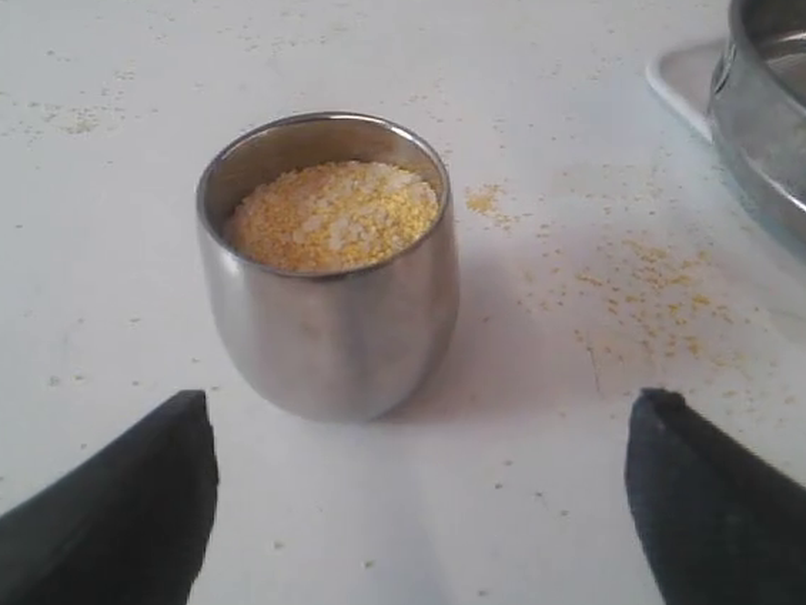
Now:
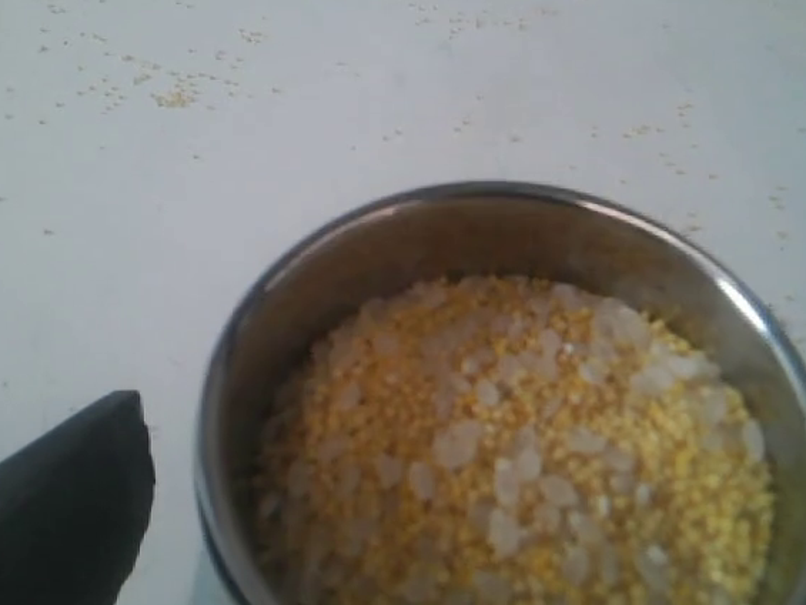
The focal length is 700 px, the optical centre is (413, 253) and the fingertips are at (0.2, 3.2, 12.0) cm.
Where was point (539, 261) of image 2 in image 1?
[339, 154]
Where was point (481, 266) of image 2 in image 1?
[311, 161]
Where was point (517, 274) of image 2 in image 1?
[329, 161]
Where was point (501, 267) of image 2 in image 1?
[321, 160]
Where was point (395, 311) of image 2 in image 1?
[273, 187]
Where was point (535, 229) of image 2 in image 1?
[333, 135]
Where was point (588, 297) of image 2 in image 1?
[364, 164]
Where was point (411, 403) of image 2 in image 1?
[288, 215]
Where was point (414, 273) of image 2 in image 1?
[278, 170]
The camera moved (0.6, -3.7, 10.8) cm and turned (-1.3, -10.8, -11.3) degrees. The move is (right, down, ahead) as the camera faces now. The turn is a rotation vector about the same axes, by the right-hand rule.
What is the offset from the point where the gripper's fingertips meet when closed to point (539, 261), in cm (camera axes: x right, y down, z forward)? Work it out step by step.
In image 1: (339, 154)
Lens distortion: small
With the camera's turn undone = (339, 154) rotated by (1.3, 10.8, 11.3) degrees = (493, 138)
Disparity in y = 138 - 261 = -123 px
Pixels from centre = 138 - 253 = -115 px
Depth = (focal length * move down - pixels from centre * move ahead) / disparity = (700 * (-3.7) - (-115) * 10.8) / (-123) = (-2590 - (-1242)) / (-123) = -1348 / (-123) = 11.0 cm
Right of the camera = (x - centre x) * depth / focal length = (539 - 413) * 11.0 / 700 = 2.0 cm
Down from the camera = (y - centre y) * depth / focal length = (261 - 253) * 11.0 / 700 = 0.1 cm
Offset = (right, down, depth) - fingertips = (2.0, 0.1, 11.0) - (0.2, 3.2, 12.0) = (1.8, -3.1, -1.0) cm
Between the fingers? no
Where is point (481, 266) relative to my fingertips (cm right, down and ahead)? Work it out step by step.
In image 1: (311, 161)
Lens distortion: small
With the camera's turn undone = (311, 161) rotated by (1.3, 10.8, 11.3) degrees = (464, 140)
Disparity in y = 140 - 266 = -126 px
Pixels from centre = 140 - 253 = -113 px
Depth = (focal length * move down - pixels from centre * move ahead) / disparity = (700 * (-3.7) - (-113) * 10.8) / (-126) = (-2590 - (-1220.4)) / (-126) = -1369.6 / (-126) = 10.9 cm
Right of the camera = (x - centre x) * depth / focal length = (481 - 413) * 10.9 / 700 = 1.1 cm
Down from the camera = (y - centre y) * depth / focal length = (266 - 253) * 10.9 / 700 = 0.2 cm
Offset = (right, down, depth) - fingertips = (1.1, 0.2, 10.9) - (0.2, 3.2, 12.0) = (0.9, -3.0, -1.1) cm
Between the fingers? no
